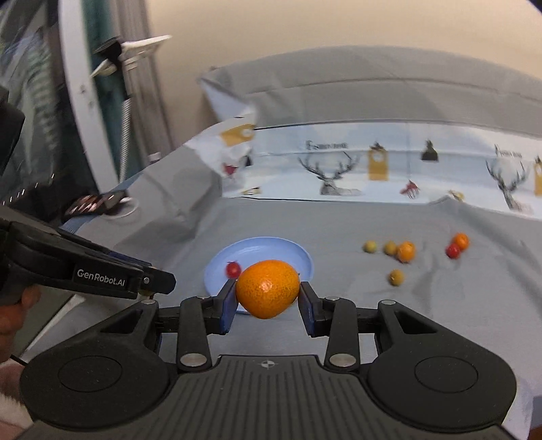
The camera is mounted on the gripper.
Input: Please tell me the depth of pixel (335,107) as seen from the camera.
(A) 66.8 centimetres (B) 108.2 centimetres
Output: A
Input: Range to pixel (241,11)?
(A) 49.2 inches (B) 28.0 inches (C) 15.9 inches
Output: B
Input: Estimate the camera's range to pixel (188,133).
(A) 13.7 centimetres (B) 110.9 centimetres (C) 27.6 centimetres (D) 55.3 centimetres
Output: B
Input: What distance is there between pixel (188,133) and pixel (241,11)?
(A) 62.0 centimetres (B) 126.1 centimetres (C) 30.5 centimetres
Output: A
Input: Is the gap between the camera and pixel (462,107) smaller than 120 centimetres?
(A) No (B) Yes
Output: B
